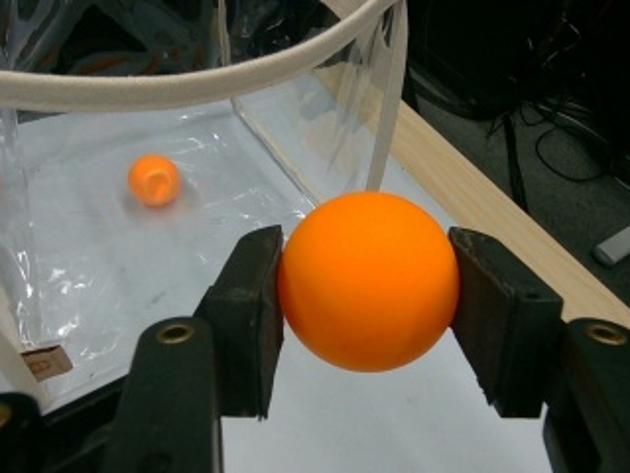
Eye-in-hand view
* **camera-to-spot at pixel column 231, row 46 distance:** 38 centimeters
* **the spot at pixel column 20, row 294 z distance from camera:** 30 centimeters
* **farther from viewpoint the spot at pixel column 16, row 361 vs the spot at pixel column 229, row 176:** The spot at pixel column 229, row 176
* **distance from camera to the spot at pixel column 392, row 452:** 27 centimeters
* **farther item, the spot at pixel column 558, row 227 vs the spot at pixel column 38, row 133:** The spot at pixel column 558, row 227
